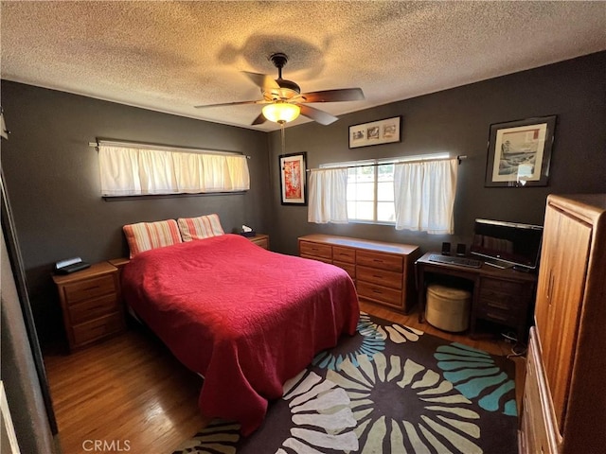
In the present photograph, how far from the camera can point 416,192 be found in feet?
9.52

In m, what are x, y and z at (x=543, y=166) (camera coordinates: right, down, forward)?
(2.16, -0.54, 2.19)

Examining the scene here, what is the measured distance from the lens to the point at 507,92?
7.54ft

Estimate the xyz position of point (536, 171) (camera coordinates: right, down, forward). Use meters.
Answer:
(2.13, -0.50, 2.23)

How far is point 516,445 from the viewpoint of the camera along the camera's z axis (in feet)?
4.50

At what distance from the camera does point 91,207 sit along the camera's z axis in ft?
8.61

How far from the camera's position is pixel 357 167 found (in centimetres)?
345

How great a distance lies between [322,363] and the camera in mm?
2068

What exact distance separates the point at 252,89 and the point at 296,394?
2729mm

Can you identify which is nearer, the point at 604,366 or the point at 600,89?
the point at 604,366

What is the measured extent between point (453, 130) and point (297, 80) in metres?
1.74

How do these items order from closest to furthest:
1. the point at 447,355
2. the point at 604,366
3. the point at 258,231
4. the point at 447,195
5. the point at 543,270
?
the point at 604,366 → the point at 543,270 → the point at 447,355 → the point at 447,195 → the point at 258,231

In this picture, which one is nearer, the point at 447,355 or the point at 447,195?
the point at 447,355

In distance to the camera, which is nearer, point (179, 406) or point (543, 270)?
point (543, 270)

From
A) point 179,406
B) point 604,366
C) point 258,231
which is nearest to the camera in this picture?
point 604,366

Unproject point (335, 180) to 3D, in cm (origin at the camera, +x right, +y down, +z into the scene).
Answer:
(48, -69, 361)

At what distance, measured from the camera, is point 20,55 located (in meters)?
1.74

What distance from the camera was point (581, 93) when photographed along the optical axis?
2.00 metres

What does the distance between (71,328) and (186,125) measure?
2607 mm

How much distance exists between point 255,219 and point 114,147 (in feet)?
7.09

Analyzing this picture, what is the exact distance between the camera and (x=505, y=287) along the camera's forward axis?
2119 millimetres

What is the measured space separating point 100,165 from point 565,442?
3673 millimetres

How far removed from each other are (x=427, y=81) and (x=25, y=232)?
4071 mm
